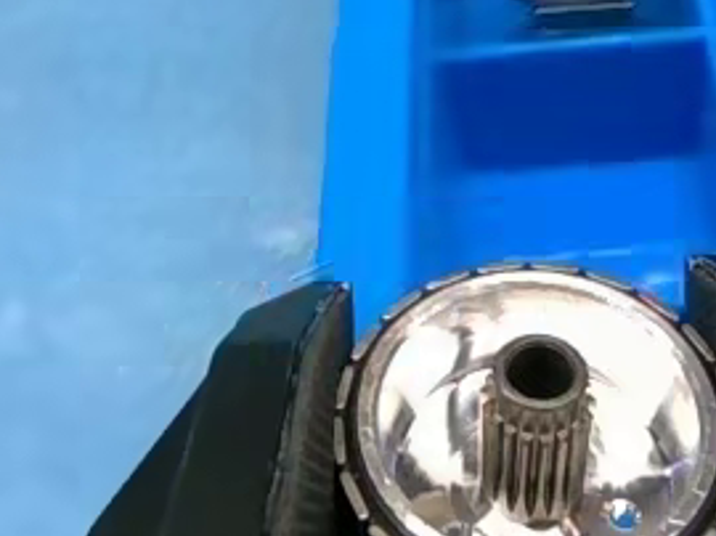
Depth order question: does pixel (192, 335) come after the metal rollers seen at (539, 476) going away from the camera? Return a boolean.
true
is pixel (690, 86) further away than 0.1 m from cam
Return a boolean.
true
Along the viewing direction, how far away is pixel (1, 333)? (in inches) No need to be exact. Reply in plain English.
From where the picture was taken, pixel (1, 333) is about 9 in away.
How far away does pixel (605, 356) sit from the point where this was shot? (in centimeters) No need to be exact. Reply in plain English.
The depth of pixel (605, 356) is 9 cm.
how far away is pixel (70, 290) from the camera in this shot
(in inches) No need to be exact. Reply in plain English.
The estimated depth of pixel (70, 290) from the camera is 10 in.
